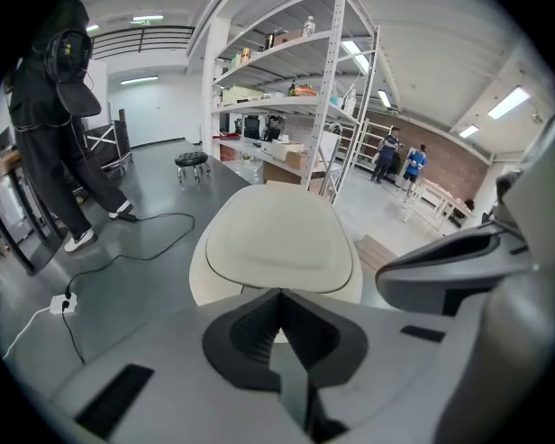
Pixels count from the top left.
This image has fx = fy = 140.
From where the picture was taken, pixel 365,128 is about 149.1 in away.
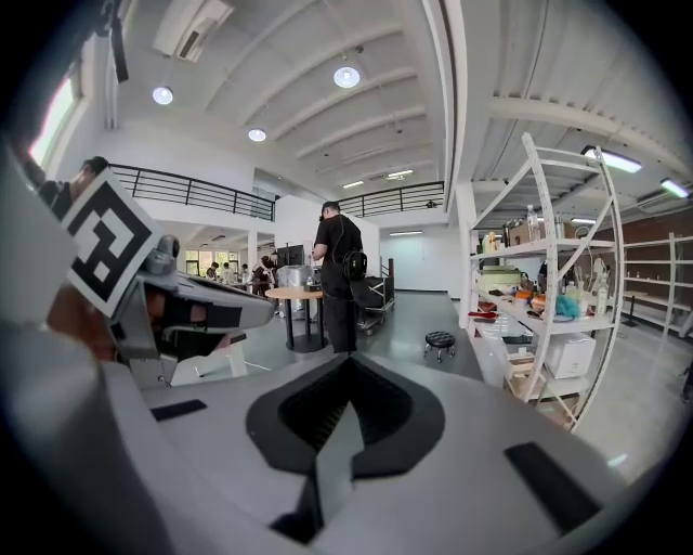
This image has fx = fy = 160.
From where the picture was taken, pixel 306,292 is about 73.5 in away.
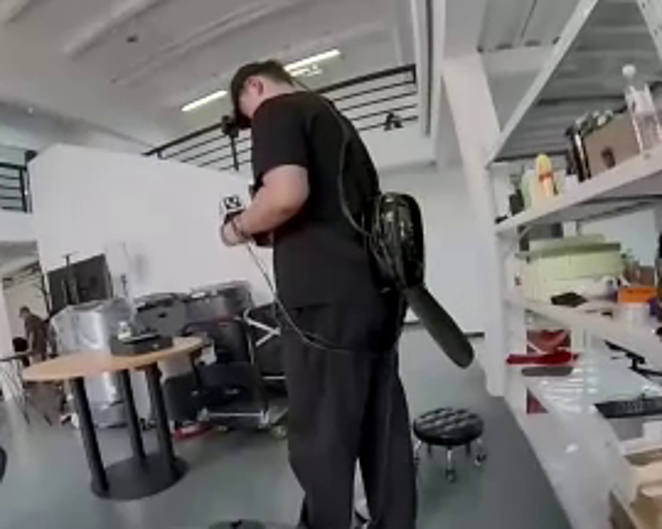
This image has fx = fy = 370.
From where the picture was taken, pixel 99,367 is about 52.3 in away.
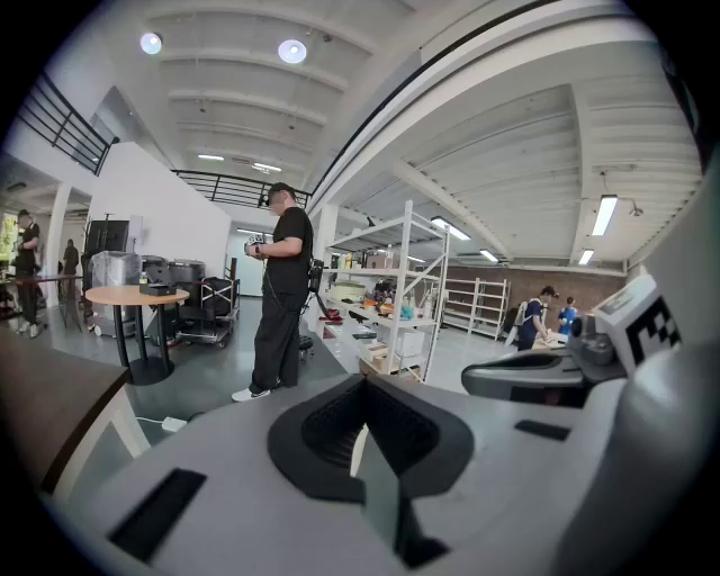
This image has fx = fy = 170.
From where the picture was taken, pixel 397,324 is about 49.5 in away.
